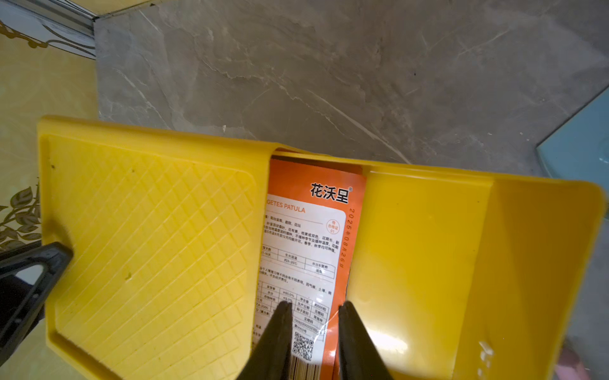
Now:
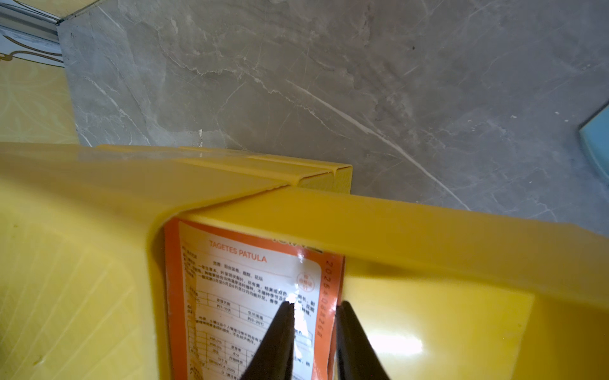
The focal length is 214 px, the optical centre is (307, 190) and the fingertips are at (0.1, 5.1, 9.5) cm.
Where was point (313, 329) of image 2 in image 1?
[336, 263]
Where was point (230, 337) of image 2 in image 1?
[267, 278]
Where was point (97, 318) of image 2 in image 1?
[201, 227]
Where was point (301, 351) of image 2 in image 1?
[325, 282]
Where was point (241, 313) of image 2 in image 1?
[279, 255]
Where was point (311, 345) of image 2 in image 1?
[333, 277]
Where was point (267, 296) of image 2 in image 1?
[303, 239]
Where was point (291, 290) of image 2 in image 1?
[321, 234]
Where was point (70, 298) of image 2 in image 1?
[176, 217]
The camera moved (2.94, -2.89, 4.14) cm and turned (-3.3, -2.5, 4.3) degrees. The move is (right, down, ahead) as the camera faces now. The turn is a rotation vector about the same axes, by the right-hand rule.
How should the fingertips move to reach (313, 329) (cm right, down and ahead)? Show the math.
In image 1: (336, 263)
Lens distortion: small
With the camera's turn undone = (336, 263) rotated by (3.3, 2.5, -4.3) degrees = (350, 247)
Parallax in y = 247 - 329 = -82 px
Pixels from centre = 247 - 190 = 57 px
Depth = (focal length * move down - pixels from centre * move ahead) / parallax = (214 * (-2.89) - 57 * 4.14) / (-82) = (-618.46 - 235.98) / (-82) = -854.44 / (-82) = 10.4 cm
Right of the camera: about 0.3 cm
Down from the camera: about 6.3 cm
Offset = (right, down, depth) - fingertips = (0.3, 6.3, 10.4) - (0.1, 5.1, 9.5) = (0.2, 1.2, 0.9) cm
Between the fingers? maybe
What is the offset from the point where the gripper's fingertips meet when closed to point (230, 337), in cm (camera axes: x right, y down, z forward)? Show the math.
In image 1: (267, 278)
Lens distortion: small
With the camera's turn undone = (267, 278) rotated by (3.3, 2.5, -4.3) degrees = (283, 266)
Parallax in y = 266 - 337 = -71 px
Pixels from centre = 266 - 190 = 76 px
Depth = (focal length * move down - pixels from centre * move ahead) / parallax = (214 * (-2.89) - 76 * 4.14) / (-71) = (-618.46 - 314.64) / (-71) = -933.1 / (-71) = 13.1 cm
Right of the camera: about -4.8 cm
Down from the camera: about 8.4 cm
Offset = (right, down, depth) - fingertips = (-4.8, 8.4, 13.1) - (0.1, 5.1, 9.5) = (-4.9, 3.3, 3.6) cm
Between the fingers? no
